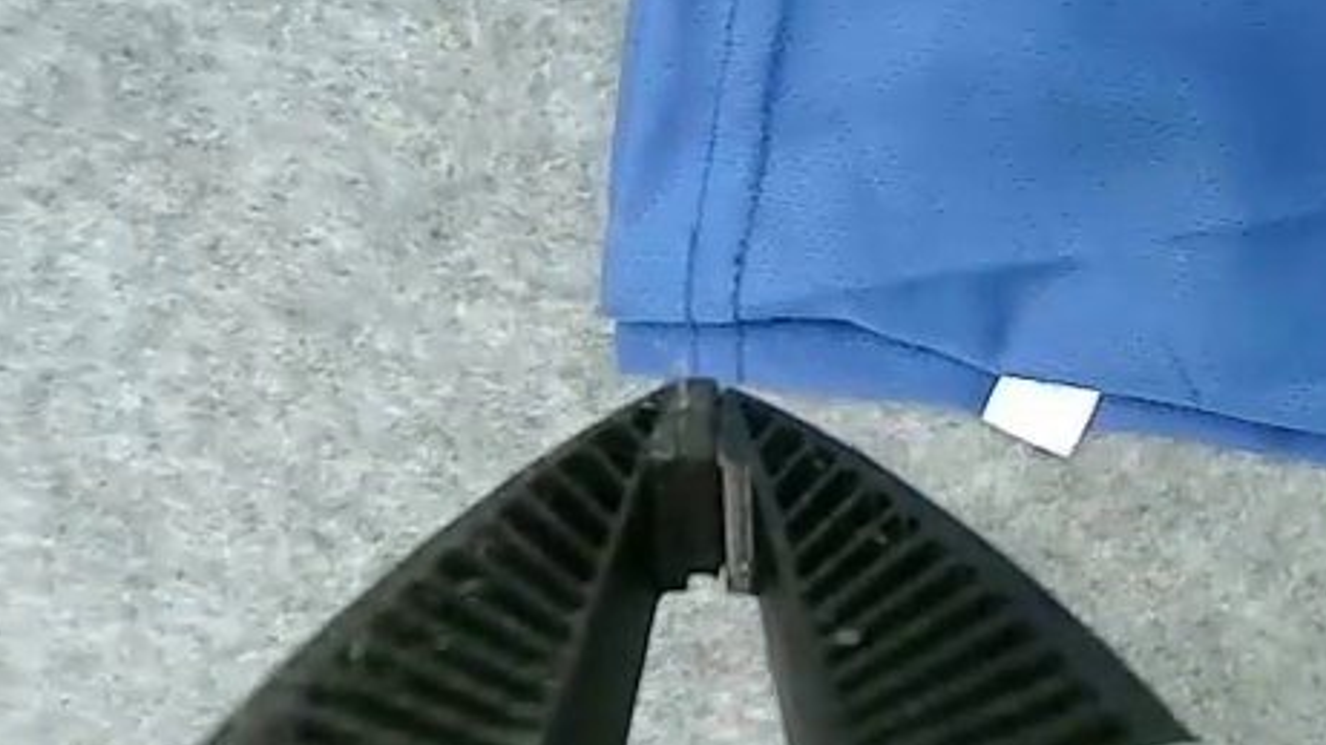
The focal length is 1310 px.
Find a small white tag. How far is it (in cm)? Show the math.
Position in the image: (1042, 418)
Endpoints: (991, 395), (1086, 427)
Apparent size = √((1086 - 991)² + (427 - 395)²) = 100 px
Real size ≈ 1.5 cm
Depth = focal length · real size / apparent size = 1310 · 1.5 / 100 = 19.6 cm
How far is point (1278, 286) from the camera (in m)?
0.187
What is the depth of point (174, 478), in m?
0.211
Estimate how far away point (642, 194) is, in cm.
19.2
